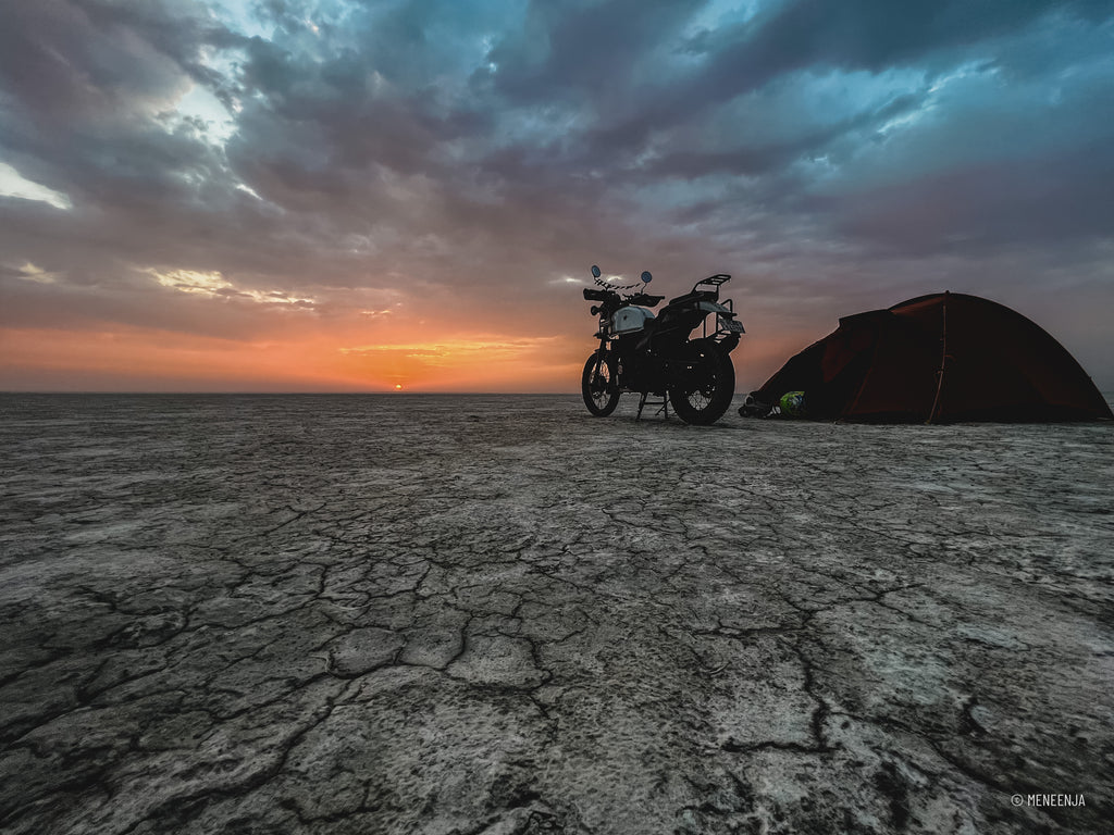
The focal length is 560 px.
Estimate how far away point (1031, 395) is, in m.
4.744
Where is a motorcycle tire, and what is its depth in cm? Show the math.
Position in the image: (705, 387)
Edges: (689, 422), (722, 351)
Size in pixels = √((722 - 689)² + (422 - 351)²) = 78 px
Physical size ≈ 66.9 cm
Distance from the camera = focal length · physical size / size in pixels = 560 · 66.9 / 78 = 480.3 cm
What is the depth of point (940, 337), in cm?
477.6
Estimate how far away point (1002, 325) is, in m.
4.873
